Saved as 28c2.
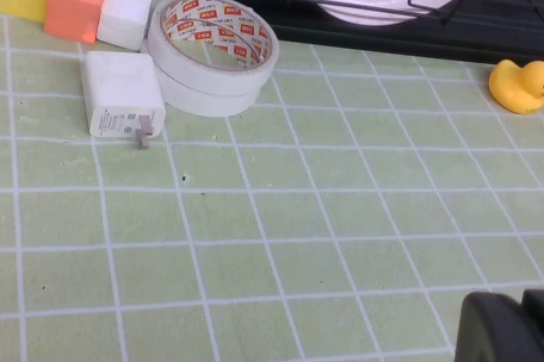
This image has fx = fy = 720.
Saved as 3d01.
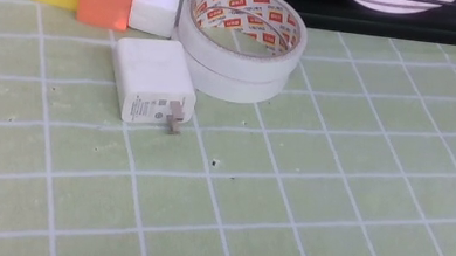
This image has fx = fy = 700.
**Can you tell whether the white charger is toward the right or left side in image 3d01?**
Left

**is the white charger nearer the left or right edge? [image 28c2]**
Left

